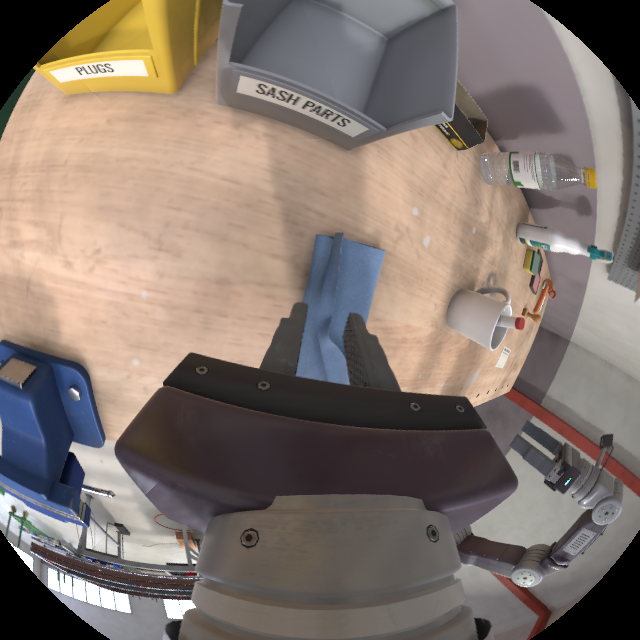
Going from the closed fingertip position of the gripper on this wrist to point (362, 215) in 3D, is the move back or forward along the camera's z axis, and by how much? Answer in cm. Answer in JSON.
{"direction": "forward", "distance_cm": 4.1}

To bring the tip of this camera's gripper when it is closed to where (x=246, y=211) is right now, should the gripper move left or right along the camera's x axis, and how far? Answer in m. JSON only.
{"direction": "left", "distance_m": 0.069}

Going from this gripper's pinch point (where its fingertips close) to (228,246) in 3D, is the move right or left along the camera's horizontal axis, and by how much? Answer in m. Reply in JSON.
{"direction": "left", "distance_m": 0.085}

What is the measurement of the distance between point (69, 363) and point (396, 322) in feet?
1.32

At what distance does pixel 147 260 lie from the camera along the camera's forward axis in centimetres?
15.6

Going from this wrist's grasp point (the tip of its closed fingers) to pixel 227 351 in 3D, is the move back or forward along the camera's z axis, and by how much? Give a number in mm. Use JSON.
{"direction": "forward", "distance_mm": 33}

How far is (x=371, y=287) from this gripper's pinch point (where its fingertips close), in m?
0.09

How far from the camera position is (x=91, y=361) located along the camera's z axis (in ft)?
0.50

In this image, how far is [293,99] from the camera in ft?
0.37

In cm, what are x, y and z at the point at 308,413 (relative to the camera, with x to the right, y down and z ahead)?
(-0.3, 2.6, 6.0)

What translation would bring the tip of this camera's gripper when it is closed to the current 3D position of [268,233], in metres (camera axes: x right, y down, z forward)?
(-0.051, -0.079, 0.009)

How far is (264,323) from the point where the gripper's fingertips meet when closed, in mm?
72

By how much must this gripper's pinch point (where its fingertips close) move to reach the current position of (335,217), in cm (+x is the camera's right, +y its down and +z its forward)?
(1.1, -10.4, 3.0)

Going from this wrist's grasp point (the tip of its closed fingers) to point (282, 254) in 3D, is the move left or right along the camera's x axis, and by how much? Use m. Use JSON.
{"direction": "left", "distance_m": 0.040}

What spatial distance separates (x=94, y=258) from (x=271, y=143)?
19.1cm

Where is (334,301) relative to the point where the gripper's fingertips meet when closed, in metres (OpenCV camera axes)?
(0.010, -0.020, 0.052)

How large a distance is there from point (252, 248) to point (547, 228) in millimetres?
620

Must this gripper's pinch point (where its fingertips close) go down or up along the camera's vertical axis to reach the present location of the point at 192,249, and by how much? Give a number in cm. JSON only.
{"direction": "up", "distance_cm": 6.2}

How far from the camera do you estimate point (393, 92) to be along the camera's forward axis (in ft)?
0.43

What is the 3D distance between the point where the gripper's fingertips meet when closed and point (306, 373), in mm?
100
